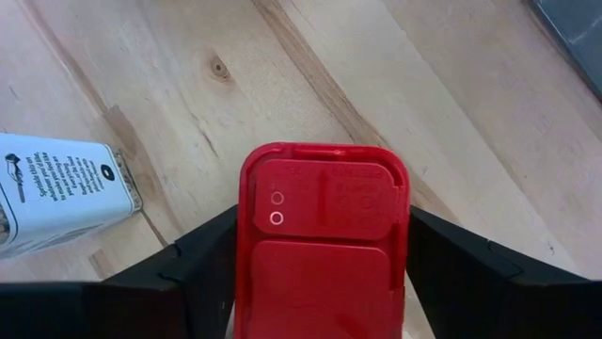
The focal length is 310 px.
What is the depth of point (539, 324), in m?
0.05
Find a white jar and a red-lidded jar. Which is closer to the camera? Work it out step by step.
White jar: pixel (56, 201), depth ≈ 12.1 cm
Red-lidded jar: pixel (322, 236), depth ≈ 8.5 cm
Depths: 8.5 < 12.1
Answer: red-lidded jar
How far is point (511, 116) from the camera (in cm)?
15.4
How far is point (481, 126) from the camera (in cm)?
15.5
